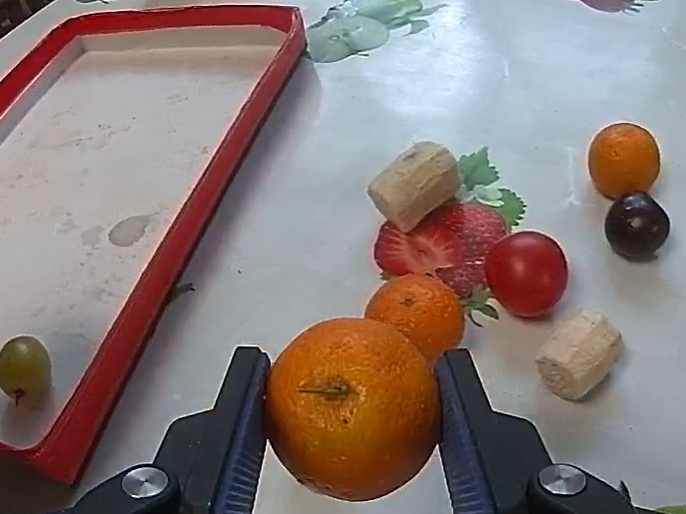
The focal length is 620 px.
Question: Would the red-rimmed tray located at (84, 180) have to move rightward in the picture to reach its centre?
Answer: Yes

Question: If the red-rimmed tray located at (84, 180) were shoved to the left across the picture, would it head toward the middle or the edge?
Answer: The edge

